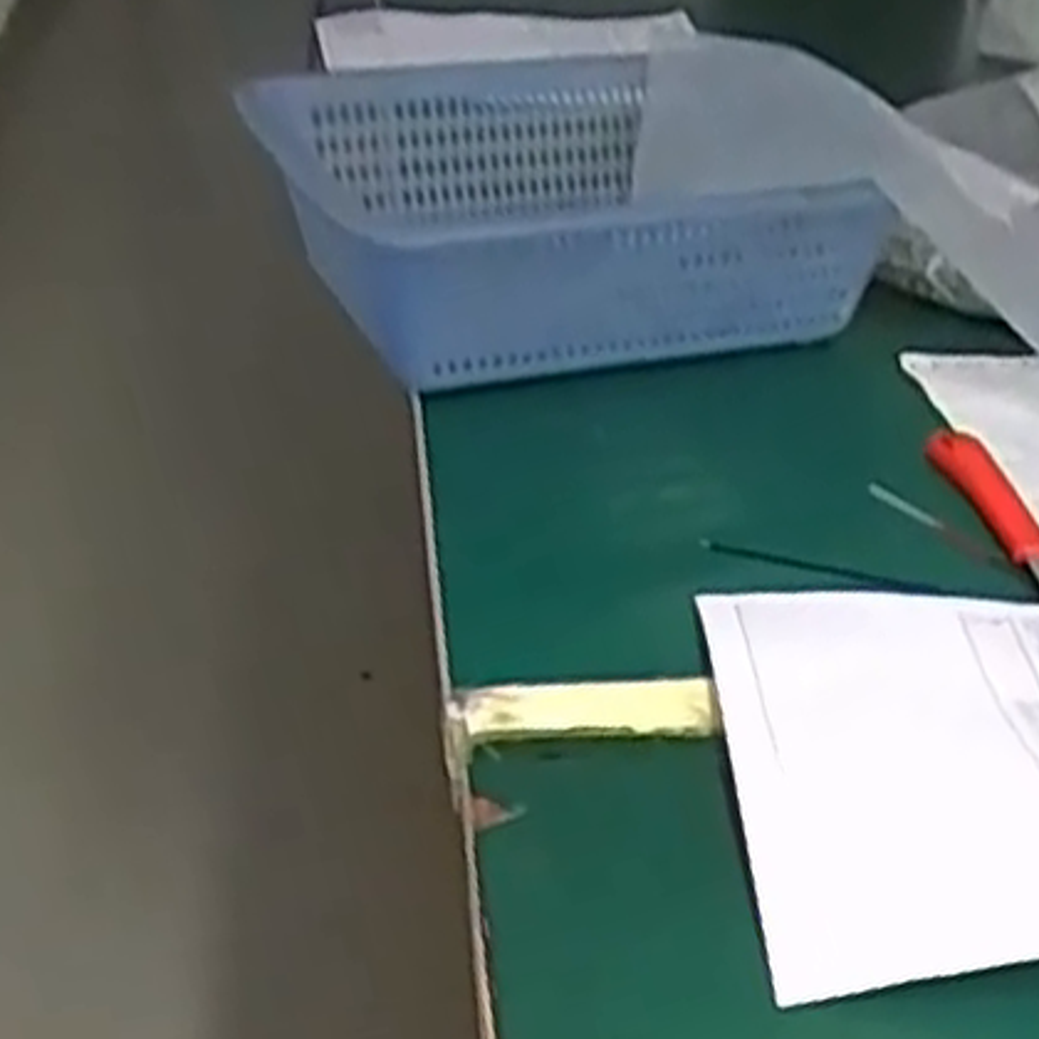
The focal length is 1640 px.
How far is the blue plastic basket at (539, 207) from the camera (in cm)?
82.2
